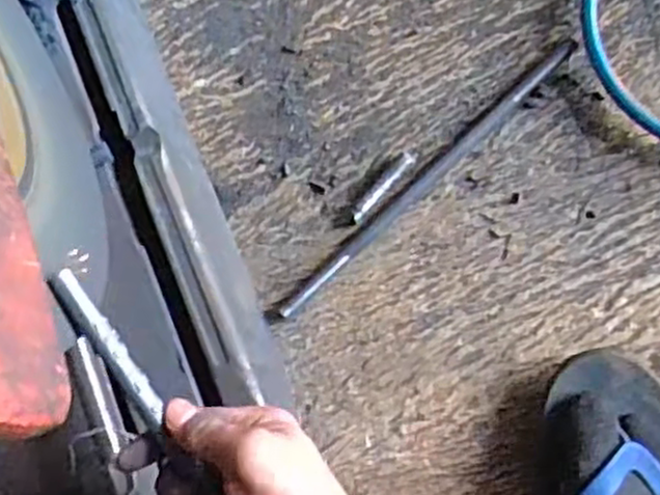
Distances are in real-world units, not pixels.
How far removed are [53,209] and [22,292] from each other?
12.5cm

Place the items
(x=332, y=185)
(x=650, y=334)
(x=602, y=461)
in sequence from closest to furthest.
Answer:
(x=602, y=461) < (x=650, y=334) < (x=332, y=185)

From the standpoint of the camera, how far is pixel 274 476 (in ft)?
1.055

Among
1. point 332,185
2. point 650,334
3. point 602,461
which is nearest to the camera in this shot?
point 602,461

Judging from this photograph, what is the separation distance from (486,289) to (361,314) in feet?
0.311

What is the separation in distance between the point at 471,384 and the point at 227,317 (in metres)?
0.182

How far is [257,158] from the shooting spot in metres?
0.582

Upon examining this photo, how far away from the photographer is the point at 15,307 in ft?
0.916

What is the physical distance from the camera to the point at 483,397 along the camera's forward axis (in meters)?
0.524

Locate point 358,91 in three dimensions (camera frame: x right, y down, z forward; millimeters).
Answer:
(23, -122, 576)

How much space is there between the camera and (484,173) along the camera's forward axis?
0.548m

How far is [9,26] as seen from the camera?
1.464ft

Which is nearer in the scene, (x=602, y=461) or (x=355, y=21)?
(x=602, y=461)

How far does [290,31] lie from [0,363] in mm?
402

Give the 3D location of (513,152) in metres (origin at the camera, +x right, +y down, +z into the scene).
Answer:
(0.138, -0.072, 0.547)

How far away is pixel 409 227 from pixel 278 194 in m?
0.106

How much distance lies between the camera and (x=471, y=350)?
532 mm

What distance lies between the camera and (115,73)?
0.536 metres

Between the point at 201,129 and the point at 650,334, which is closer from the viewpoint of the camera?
the point at 650,334

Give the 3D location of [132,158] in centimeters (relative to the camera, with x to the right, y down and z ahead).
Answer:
(-13.8, -6.2, 52.4)

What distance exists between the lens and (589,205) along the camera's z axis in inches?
20.93

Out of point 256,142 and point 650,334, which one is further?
point 256,142

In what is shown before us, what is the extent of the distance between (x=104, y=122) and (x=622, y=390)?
0.406 metres
